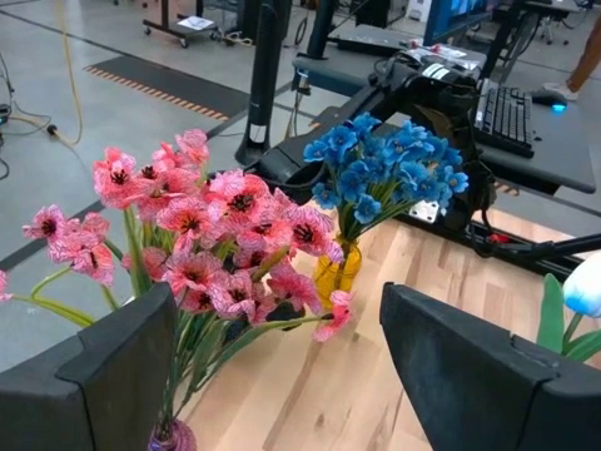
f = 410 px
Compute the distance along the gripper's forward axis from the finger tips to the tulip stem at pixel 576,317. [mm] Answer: Roughly 161 mm.
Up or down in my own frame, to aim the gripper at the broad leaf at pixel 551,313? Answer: In gripper coordinates, pointing straight at the broad leaf at pixel 551,313 requires the gripper to move down.
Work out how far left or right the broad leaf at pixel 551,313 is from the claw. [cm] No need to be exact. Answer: Roughly 22 cm right for the broad leaf at pixel 551,313.
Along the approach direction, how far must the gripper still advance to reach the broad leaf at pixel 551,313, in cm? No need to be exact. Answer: 17 cm forward.
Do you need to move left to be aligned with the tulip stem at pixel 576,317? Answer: Nope
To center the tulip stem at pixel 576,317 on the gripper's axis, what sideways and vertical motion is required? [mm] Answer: In the end effector's frame, pointing the fingers straight at the tulip stem at pixel 576,317 calls for a shift of 234 mm right and 107 mm down.
